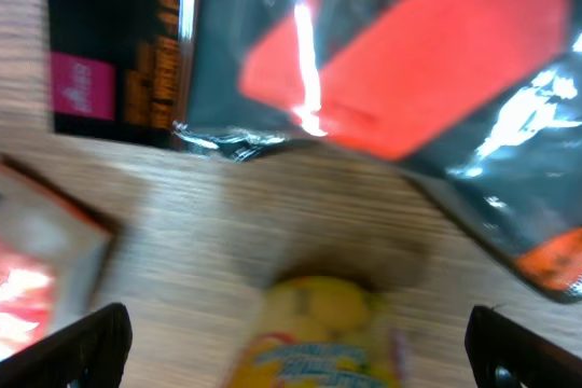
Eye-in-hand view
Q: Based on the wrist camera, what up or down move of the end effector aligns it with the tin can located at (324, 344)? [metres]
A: down: 0.001 m
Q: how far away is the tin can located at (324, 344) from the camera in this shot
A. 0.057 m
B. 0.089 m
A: B
